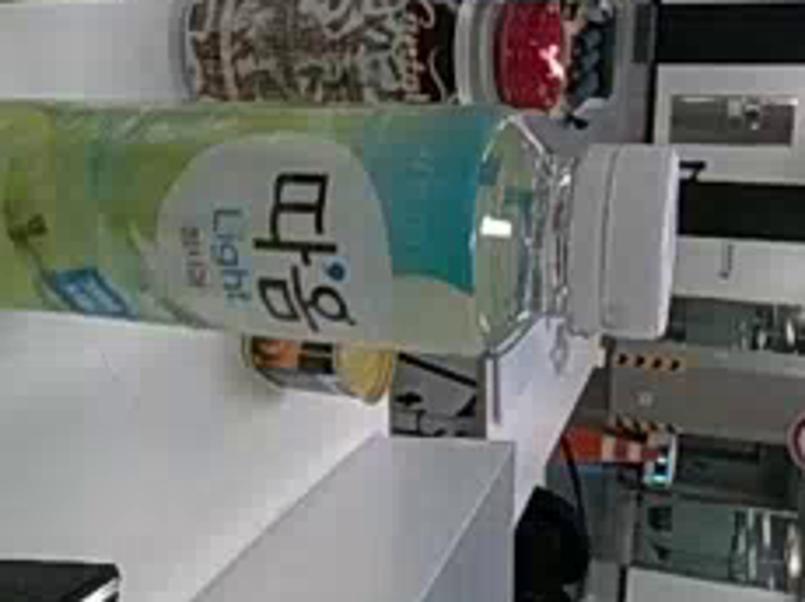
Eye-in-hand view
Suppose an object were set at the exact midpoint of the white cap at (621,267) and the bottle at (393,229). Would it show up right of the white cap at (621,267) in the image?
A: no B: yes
A
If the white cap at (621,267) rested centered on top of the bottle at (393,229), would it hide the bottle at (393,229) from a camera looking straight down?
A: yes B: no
B
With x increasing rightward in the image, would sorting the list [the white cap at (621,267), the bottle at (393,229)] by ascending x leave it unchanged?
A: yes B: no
B
